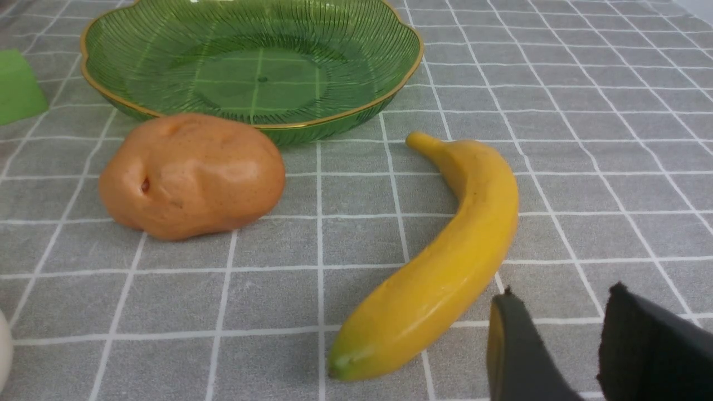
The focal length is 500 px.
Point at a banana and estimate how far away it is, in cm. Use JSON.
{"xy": [445, 267], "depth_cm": 22.6}
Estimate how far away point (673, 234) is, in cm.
31.1
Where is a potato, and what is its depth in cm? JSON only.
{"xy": [192, 175], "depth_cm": 24.6}
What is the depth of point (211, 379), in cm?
22.5
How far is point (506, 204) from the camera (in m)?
0.262
